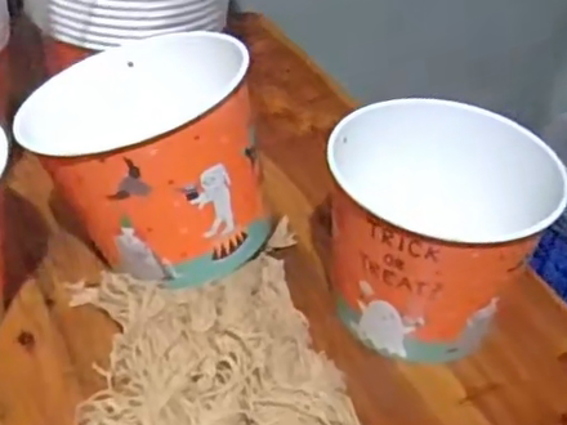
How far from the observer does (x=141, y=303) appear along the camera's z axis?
1.706 ft

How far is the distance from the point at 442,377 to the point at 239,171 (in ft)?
0.683

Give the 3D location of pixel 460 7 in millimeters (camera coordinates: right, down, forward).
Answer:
(345, -400, 1457)

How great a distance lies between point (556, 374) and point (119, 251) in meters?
0.327

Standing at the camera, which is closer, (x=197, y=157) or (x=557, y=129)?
(x=197, y=157)

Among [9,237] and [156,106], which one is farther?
[9,237]

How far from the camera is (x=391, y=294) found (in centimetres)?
50.9

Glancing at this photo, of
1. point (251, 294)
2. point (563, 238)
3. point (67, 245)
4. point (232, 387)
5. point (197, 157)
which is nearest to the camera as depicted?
point (232, 387)

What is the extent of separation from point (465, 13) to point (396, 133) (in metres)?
1.002

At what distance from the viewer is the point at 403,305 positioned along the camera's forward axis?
0.510 meters

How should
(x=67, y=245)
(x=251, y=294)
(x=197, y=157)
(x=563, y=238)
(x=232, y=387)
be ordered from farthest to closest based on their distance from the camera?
(x=563, y=238), (x=67, y=245), (x=251, y=294), (x=197, y=157), (x=232, y=387)

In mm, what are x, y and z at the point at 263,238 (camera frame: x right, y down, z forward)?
(-15, 20, 582)

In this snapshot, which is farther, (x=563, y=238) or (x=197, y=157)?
(x=563, y=238)

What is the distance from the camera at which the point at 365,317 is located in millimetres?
540

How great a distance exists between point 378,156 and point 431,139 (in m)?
0.041

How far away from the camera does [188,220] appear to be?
51.2 cm

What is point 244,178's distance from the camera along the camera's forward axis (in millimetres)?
534

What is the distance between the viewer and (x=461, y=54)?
4.923ft

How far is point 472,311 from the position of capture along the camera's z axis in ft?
1.683

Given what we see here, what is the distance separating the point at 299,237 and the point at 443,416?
19.7 cm

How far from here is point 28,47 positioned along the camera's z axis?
0.632 metres

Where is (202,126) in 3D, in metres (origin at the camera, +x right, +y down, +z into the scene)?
(-0.051, -0.055, 0.483)

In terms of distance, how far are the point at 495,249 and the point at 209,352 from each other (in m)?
0.190
